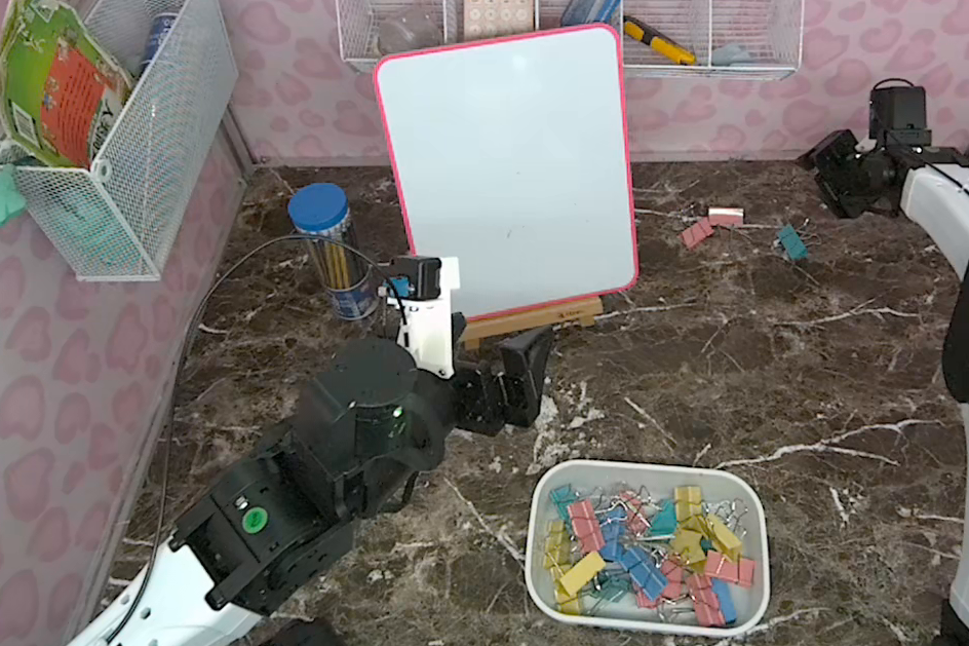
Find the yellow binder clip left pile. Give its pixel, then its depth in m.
(571, 572), 0.779 m
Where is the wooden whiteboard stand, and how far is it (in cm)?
(580, 310), 99.0 cm
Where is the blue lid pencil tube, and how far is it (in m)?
(320, 214), 0.905 m
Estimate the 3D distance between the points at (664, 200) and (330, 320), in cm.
51.9
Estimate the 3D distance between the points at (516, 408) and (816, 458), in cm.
48.3
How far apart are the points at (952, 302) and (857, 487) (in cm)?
32.0
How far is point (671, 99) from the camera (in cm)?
119.2
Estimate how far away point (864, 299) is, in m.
1.064
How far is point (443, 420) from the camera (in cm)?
56.8
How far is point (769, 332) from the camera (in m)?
1.031
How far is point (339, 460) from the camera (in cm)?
47.6
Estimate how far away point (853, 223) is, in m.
1.151
